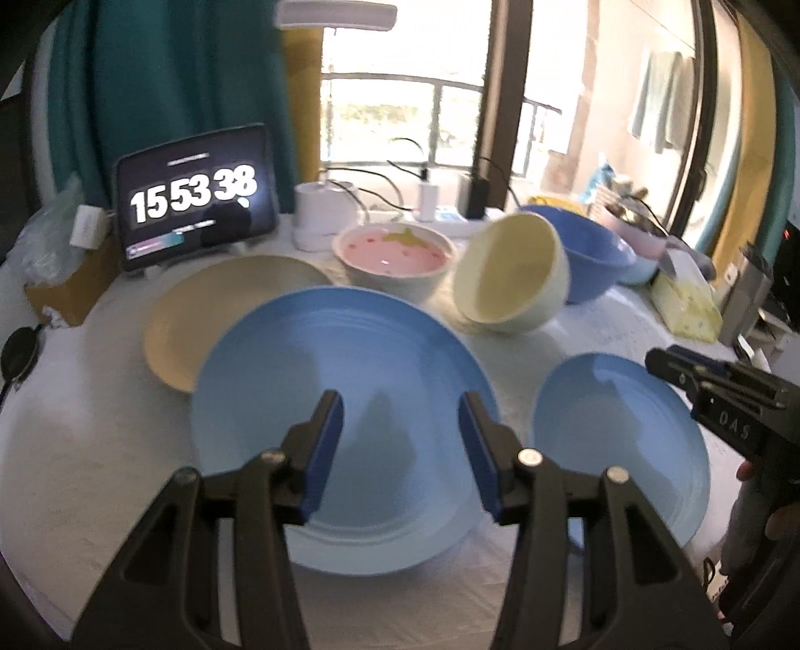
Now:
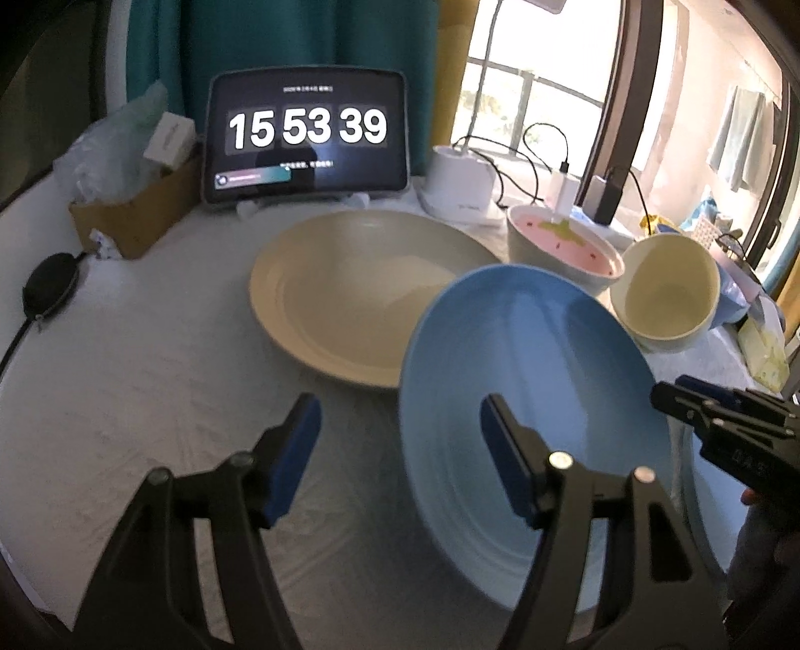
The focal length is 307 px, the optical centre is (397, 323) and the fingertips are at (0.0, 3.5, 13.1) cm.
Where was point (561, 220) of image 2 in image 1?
[405, 229]
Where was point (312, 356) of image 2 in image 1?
[192, 388]
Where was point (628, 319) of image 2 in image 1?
[476, 307]
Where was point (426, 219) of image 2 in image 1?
[278, 257]
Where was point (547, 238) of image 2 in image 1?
[392, 249]
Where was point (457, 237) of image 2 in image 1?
[303, 268]
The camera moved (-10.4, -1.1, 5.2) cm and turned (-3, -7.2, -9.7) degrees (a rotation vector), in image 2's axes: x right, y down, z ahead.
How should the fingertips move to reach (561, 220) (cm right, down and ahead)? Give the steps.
In image 1: (405, 229)
Lens distortion: too large to triangulate
Depth by eye ≈ 27.7 cm
Right of the camera ≈ 17.2 cm
Down from the camera ≈ -10.8 cm
Offset = (right, down, depth) - fingertips = (17.2, -10.8, 27.7) - (0.0, 3.5, 13.1) = (17.2, -14.3, 14.6) cm
Between the fingers? no
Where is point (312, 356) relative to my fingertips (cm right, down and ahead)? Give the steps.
In image 1: (192, 388)
Lens distortion: too large to triangulate
Depth by eye ≈ 16.7 cm
Right of the camera ≈ -4.8 cm
Down from the camera ≈ 1.9 cm
Offset = (right, down, depth) - fingertips = (-4.8, 1.9, 16.7) - (0.0, 3.5, 13.1) = (-4.8, -1.6, 3.6) cm
Between the fingers? no
